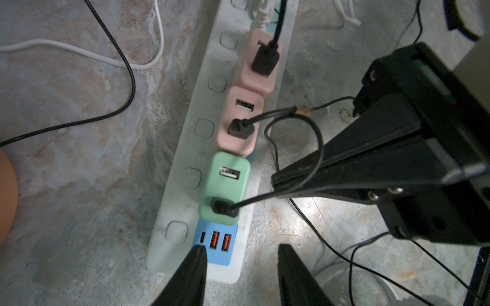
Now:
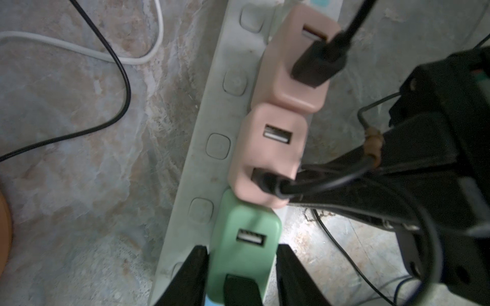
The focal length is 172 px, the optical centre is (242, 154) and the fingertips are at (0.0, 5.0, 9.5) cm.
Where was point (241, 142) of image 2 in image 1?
[221, 112]
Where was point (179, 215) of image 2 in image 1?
[173, 181]
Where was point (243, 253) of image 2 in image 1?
[224, 184]
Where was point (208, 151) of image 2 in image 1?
[197, 132]
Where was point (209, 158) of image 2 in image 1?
[198, 137]
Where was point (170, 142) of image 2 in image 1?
[165, 130]
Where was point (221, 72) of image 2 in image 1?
[206, 75]
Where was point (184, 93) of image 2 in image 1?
[178, 92]
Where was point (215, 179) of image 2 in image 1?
[203, 153]
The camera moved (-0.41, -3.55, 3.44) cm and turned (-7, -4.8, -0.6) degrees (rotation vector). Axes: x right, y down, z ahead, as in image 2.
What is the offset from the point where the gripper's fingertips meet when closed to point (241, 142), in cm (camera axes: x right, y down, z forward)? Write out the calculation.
In image 1: (221, 112)
Lens distortion: small
Corrected for the turn = (221, 112) rotated by (7, 4.8, 0.6) degrees = (236, 89)
Parallax in y = 89 - 142 = -53 px
Pixels from centre = 89 - 154 = -65 px
Depth = (focal length * move down - pixels from centre * move ahead) / parallax = (172 * (-3.55) - (-65) * 3.44) / (-53) = (-610.6 - (-223.6)) / (-53) = -387 / (-53) = 7.3 cm
Right of the camera = (x - centre x) * depth / focal length = (241 - 242) * 7.3 / 172 = 0.0 cm
Down from the camera = (y - centre y) * depth / focal length = (142 - 154) * 7.3 / 172 = -0.5 cm
From the fingertips = (right, down, depth) - fingertips = (0.0, -0.5, 7.3) - (0.0, 5.0, 9.5) = (0.0, -5.5, -2.2) cm
Between the fingers? no
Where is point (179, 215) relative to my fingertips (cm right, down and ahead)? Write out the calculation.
In image 1: (173, 181)
Lens distortion: small
Corrected for the turn = (173, 181) rotated by (7, 4.8, 0.6) degrees = (190, 159)
Parallax in y = 159 - 215 = -56 px
Pixels from centre = 159 - 154 = 5 px
Depth = (focal length * move down - pixels from centre * move ahead) / parallax = (172 * (-3.55) - 5 * 3.44) / (-56) = (-610.6 - 17.2) / (-56) = -627.8 / (-56) = 11.2 cm
Right of the camera: about -4.1 cm
Down from the camera: about 3.7 cm
From the fingertips = (right, down, depth) - fingertips = (-4.1, 3.7, 11.2) - (0.0, 5.0, 9.5) = (-4.1, -1.3, 1.7) cm
Between the fingers? no
